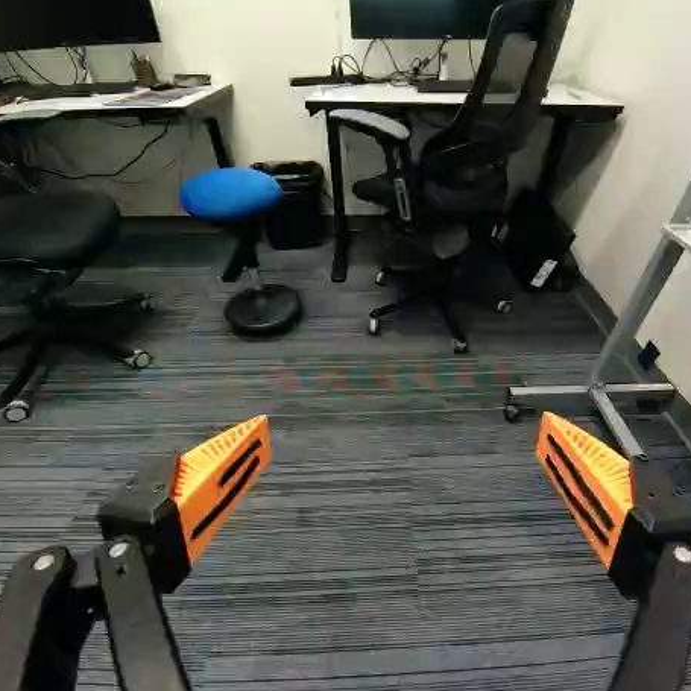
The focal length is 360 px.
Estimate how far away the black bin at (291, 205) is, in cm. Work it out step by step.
Physical size ≈ 45.7 cm
Edge pixels: (287, 162), (295, 248)
Size in pixels = √((295 - 287)² + (248 - 162)²) = 86 px
Depth = focal length × physical size / size in pixels = 360 × 45.7 / 86 = 191.3 cm
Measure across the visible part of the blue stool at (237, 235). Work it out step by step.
Physical size ≈ 60.5 cm
Edge pixels: (226, 169), (255, 335)
Size in pixels = √((255 - 226)² + (335 - 169)²) = 169 px
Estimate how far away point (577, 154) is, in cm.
172.2
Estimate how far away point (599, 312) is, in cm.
157.3
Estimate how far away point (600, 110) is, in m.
1.399
